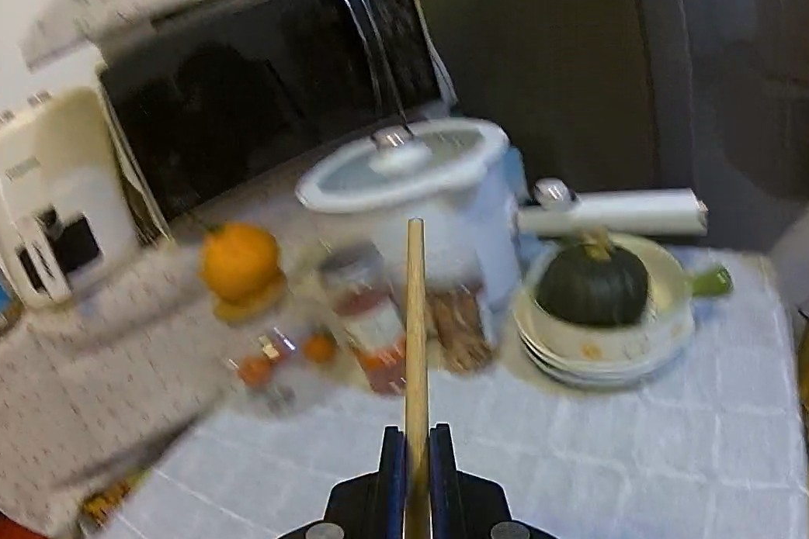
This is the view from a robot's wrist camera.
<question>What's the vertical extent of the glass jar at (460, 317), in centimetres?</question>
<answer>10 centimetres</answer>
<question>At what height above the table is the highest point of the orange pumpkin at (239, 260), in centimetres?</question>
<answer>19 centimetres</answer>
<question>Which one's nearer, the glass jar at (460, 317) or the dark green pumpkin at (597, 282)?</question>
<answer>the dark green pumpkin</answer>
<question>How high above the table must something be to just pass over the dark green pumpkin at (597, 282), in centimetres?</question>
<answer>11 centimetres</answer>
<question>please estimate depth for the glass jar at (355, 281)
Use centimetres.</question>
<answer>41 centimetres</answer>
